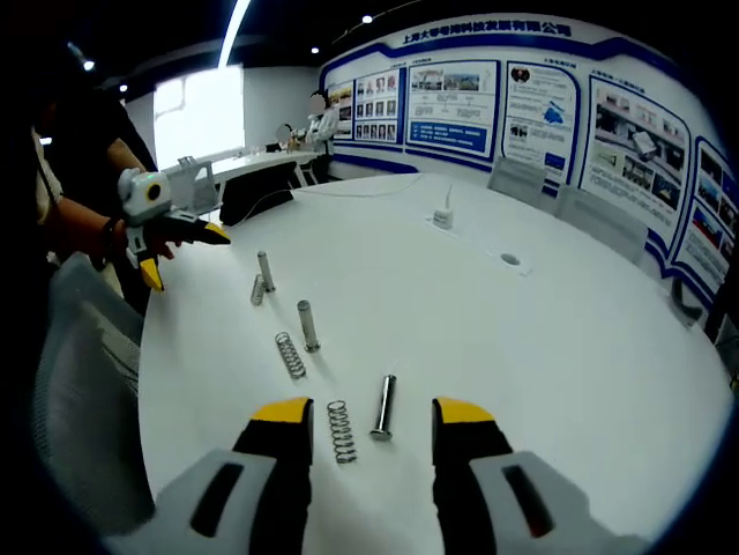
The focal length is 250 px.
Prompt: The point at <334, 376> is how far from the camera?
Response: Its depth is about 210 millimeters.

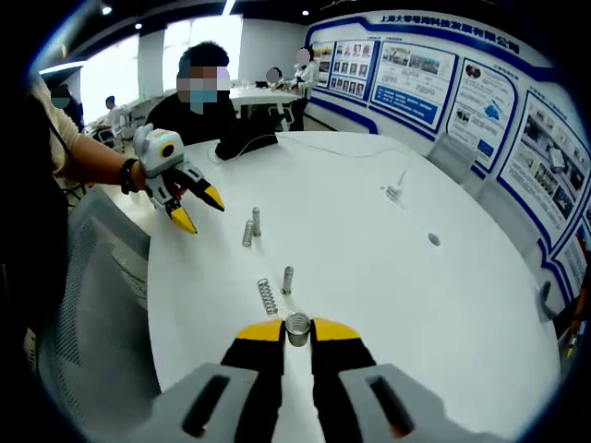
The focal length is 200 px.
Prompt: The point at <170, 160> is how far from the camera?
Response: Its depth is about 254 millimeters.

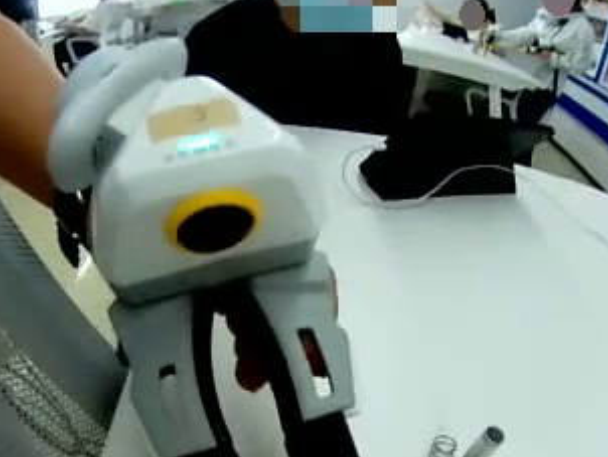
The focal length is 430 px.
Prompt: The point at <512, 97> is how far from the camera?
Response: Its depth is about 2007 millimeters.

